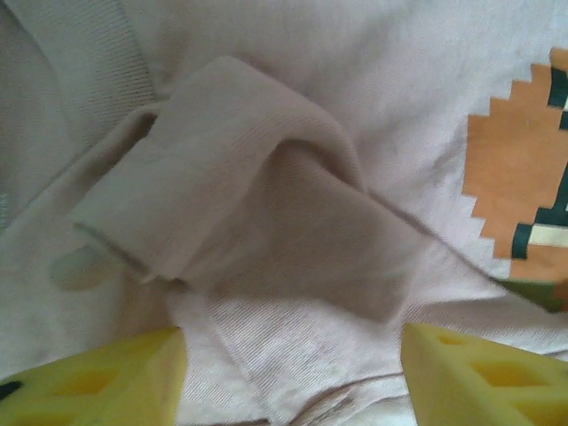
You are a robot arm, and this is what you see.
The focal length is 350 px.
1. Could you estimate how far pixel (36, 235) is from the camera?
Approximately 3.8 inches
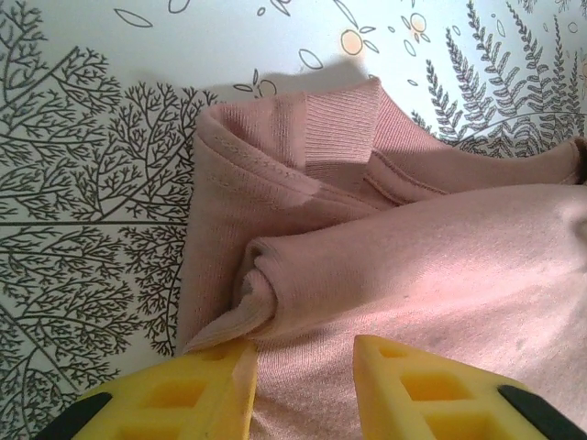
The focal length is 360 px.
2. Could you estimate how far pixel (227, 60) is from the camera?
Approximately 3.7 inches
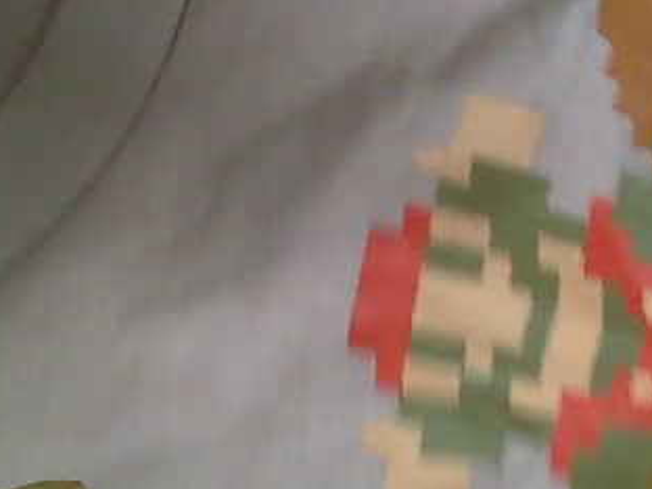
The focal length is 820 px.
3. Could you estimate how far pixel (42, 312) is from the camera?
Approximately 6.1 inches
